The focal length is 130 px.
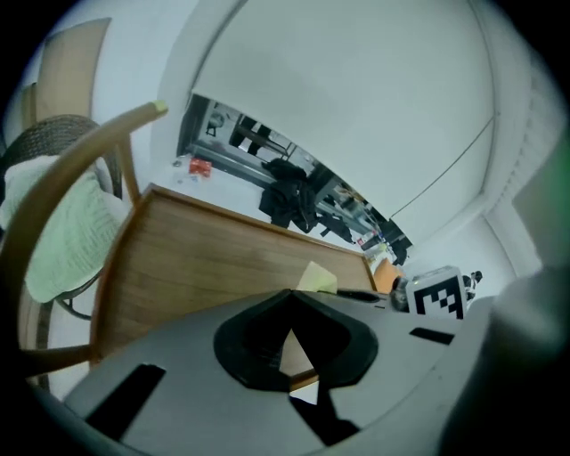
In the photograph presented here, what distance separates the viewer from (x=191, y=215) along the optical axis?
201 millimetres

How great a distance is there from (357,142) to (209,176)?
2.655 feet

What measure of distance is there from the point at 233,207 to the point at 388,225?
226.3cm

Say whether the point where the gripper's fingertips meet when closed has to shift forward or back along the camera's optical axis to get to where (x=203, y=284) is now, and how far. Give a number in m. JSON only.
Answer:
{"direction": "forward", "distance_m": 0.053}

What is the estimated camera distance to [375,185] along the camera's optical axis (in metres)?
0.838

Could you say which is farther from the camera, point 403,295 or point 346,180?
point 346,180

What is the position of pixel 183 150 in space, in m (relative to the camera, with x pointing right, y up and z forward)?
(-0.573, 0.413, 0.575)

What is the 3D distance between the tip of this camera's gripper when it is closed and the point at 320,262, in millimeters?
231

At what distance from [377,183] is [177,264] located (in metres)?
1.088

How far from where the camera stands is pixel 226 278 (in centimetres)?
18.8

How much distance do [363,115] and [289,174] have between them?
0.601 meters

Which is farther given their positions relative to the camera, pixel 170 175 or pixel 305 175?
pixel 305 175

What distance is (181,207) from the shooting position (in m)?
0.194

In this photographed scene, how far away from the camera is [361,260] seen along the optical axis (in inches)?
17.90

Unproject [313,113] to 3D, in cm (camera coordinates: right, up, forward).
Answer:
(11.5, 49.9, 48.9)

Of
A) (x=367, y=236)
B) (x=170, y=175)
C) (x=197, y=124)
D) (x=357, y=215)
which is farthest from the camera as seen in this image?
(x=357, y=215)

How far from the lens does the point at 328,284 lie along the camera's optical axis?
0.194 meters

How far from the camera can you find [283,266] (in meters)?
0.260

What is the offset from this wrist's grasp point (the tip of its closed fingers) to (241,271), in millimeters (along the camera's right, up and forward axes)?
(-84, -21, 98)

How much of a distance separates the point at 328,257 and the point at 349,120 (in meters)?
0.642

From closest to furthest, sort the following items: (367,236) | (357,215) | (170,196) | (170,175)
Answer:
(170,196)
(170,175)
(367,236)
(357,215)

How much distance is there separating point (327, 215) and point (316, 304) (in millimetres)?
1060

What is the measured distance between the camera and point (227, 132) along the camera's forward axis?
3.996 ft

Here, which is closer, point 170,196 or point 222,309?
point 222,309

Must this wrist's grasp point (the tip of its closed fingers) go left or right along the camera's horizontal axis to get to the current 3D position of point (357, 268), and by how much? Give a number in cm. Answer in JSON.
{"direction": "right", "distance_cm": 22.6}

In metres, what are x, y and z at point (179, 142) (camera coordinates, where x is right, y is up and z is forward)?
(-0.557, 0.431, 0.512)

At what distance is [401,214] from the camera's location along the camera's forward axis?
114.5cm
